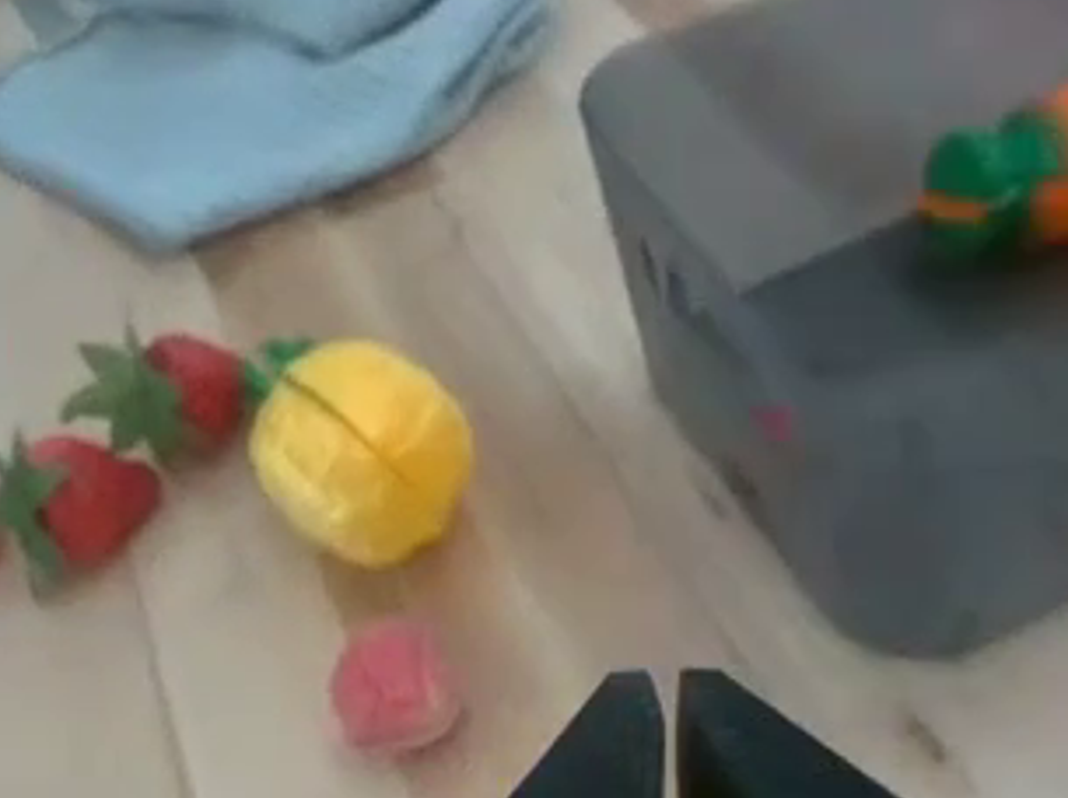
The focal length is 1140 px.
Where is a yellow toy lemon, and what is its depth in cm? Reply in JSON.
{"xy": [362, 442], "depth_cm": 25.1}
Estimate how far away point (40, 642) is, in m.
0.28
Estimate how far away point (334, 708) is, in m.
0.24
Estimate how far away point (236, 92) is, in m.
0.40
